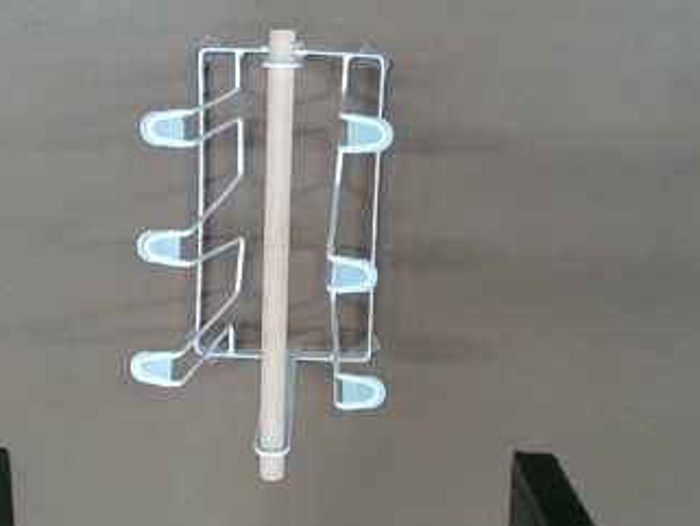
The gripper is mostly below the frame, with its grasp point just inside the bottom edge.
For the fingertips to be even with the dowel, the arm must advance 27.8 centimetres.
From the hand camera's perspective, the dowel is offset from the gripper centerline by 9.9 centimetres up.
